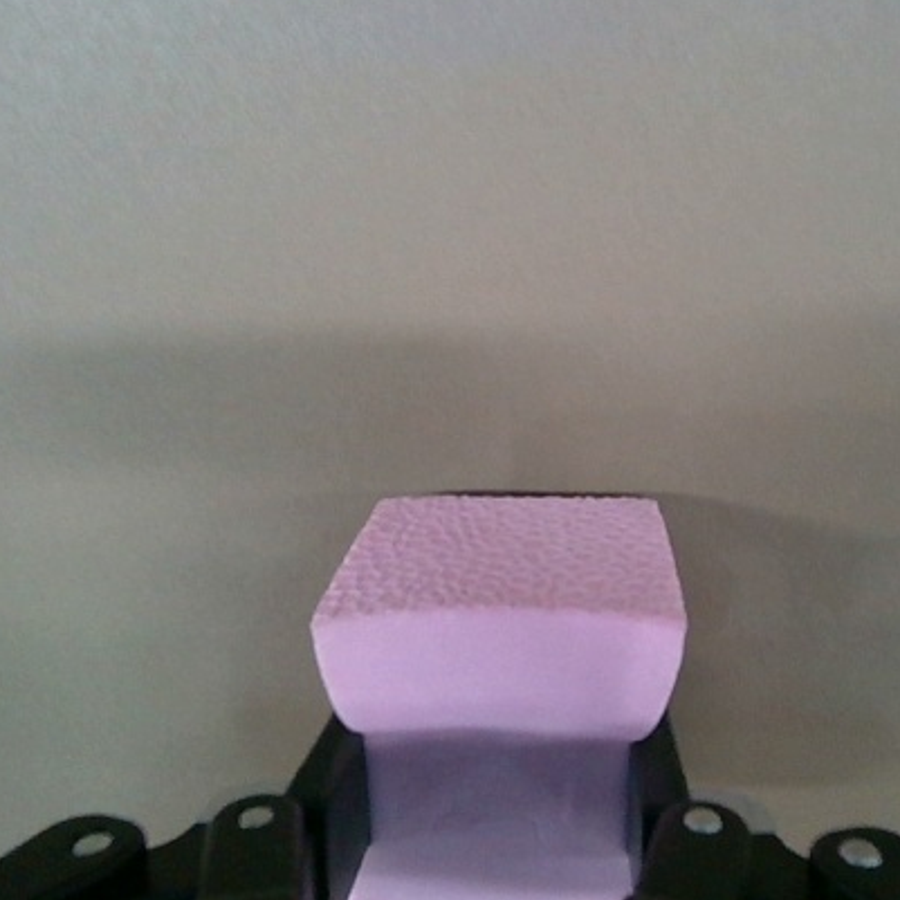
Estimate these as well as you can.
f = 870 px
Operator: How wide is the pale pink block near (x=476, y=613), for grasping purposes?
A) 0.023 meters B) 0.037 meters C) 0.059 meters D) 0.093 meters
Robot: C
